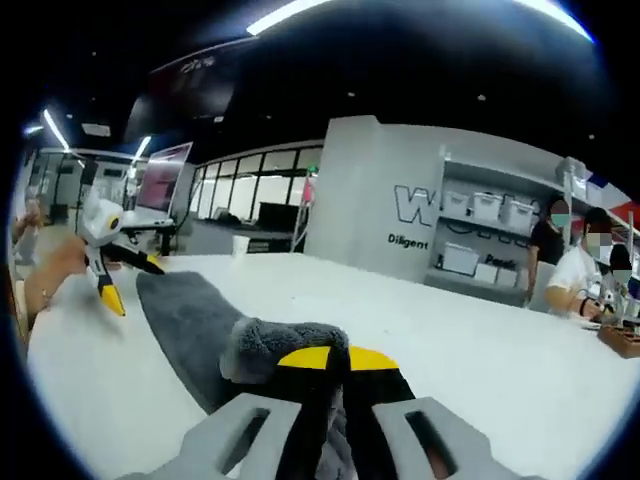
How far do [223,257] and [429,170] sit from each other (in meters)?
2.59

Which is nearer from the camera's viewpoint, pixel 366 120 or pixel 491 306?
pixel 491 306

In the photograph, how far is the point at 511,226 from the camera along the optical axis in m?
1.44

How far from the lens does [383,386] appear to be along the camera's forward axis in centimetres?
6.9

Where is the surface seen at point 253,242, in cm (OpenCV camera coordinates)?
(-93.5, -8.2, 240.8)

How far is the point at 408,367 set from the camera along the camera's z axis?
0.28 metres

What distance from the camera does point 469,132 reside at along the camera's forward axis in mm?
2078

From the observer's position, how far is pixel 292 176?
3.97 meters

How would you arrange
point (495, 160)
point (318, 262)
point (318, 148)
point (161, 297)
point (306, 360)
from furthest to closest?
point (318, 148) > point (495, 160) > point (318, 262) > point (161, 297) > point (306, 360)

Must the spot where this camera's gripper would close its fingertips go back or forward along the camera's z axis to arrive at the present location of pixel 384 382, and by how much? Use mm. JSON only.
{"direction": "back", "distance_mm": 56}

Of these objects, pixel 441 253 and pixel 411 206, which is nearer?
pixel 441 253

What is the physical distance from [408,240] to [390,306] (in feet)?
7.11

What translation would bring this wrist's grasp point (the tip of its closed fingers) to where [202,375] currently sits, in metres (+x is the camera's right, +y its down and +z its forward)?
(-0.158, 0.088, 0.048)

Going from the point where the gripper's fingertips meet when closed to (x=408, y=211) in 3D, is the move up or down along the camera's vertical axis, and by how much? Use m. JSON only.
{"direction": "up", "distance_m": 0.540}

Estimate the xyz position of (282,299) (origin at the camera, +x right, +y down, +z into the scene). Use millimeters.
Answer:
(-117, 119, 484)

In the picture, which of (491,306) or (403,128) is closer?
(491,306)

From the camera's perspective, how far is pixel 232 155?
180.17 inches

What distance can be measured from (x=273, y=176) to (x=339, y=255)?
8.180 ft

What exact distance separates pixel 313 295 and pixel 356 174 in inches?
99.72

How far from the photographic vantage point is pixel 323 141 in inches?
132.89

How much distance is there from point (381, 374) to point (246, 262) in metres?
0.77

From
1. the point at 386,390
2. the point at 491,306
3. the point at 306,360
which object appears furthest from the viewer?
the point at 491,306

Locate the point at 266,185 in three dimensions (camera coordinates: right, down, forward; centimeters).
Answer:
(-140.7, -137.7, 426.3)

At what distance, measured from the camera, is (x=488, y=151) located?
76.93 inches

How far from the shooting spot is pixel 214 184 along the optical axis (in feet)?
16.49

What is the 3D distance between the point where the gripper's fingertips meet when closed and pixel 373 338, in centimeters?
26.8

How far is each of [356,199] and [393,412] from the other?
9.236 ft
